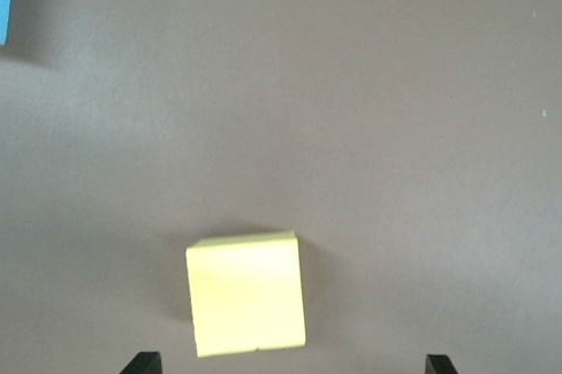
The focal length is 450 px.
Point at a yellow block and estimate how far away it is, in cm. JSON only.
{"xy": [244, 277], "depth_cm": 25.1}
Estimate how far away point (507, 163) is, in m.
0.324
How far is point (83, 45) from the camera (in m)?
0.295
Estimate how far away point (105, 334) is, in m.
0.303
